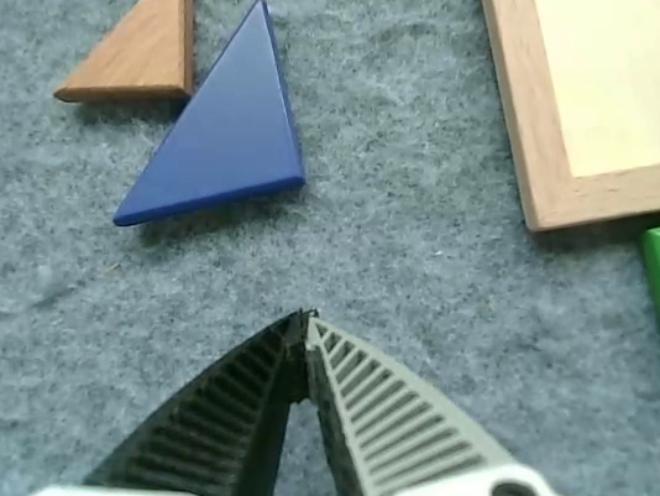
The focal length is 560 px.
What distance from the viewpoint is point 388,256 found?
0.447 feet

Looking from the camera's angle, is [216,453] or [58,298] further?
[58,298]

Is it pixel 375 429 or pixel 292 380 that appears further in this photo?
pixel 292 380

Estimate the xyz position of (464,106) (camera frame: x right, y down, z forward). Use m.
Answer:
(0.033, -0.035, 0.137)

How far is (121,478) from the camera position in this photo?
0.266ft

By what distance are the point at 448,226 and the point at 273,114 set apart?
5.0cm

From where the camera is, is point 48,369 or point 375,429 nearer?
point 375,429

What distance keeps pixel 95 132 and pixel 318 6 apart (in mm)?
67

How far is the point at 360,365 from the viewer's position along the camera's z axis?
108 millimetres

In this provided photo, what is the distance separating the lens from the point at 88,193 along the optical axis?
0.15 metres

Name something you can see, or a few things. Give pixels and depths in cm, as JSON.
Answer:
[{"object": "brown triangle", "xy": [137, 43], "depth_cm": 13.8}, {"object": "dark blue triangle", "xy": [225, 136], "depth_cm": 13.4}]

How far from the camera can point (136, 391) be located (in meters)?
0.14

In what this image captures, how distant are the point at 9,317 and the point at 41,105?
5.6 centimetres

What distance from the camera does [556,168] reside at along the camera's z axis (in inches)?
4.92

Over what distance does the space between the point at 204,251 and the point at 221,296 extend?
0.01m

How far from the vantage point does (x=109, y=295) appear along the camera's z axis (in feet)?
0.47

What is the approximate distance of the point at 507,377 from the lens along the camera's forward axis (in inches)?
5.14

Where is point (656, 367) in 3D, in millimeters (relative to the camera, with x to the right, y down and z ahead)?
(74, 27, 127)
